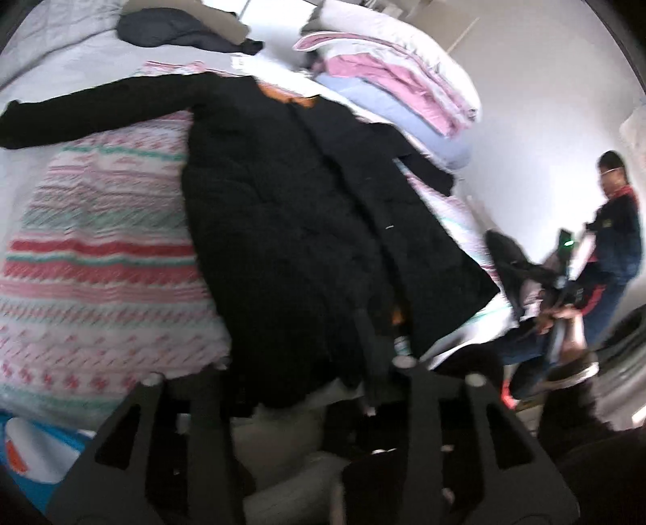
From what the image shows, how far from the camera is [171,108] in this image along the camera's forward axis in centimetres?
30.6

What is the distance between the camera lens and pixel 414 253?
397 millimetres

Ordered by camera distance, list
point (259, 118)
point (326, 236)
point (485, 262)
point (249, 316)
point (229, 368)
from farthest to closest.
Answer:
point (485, 262), point (259, 118), point (326, 236), point (249, 316), point (229, 368)

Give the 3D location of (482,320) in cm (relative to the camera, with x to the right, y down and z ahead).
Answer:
(41.3, 15.9, 49.0)

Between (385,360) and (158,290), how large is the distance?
0.208 metres

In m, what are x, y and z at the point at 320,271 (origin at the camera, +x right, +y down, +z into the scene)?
(0.008, 0.017, 0.263)

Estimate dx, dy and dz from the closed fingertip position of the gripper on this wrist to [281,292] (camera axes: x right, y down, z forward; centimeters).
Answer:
(-2.8, -0.1, 9.3)

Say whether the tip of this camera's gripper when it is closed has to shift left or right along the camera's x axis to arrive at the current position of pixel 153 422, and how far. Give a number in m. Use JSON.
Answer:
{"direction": "left", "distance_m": 0.042}

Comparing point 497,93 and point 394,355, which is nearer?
point 394,355

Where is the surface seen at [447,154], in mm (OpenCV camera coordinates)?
(672, -504, 1036)

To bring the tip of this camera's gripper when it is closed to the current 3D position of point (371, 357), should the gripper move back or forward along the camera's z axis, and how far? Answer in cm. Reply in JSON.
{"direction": "back", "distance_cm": 4.9}

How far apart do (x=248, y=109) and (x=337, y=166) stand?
0.650 ft

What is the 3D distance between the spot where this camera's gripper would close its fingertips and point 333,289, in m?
0.127

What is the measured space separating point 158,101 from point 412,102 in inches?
36.50

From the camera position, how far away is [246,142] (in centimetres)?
35.2

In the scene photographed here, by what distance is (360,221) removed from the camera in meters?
0.368

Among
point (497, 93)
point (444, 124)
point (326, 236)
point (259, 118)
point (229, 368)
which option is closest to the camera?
point (229, 368)

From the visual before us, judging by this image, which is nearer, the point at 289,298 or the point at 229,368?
the point at 229,368

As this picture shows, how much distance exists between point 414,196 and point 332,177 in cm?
22.4

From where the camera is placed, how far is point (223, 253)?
226 millimetres

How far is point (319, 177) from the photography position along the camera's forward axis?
39.0cm

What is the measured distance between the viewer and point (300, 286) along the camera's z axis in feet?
0.775

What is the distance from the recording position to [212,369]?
0.244ft

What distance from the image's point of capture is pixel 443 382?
0.210ft

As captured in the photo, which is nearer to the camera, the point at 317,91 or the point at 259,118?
the point at 259,118

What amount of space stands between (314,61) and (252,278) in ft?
3.130

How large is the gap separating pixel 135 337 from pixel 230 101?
38.6cm
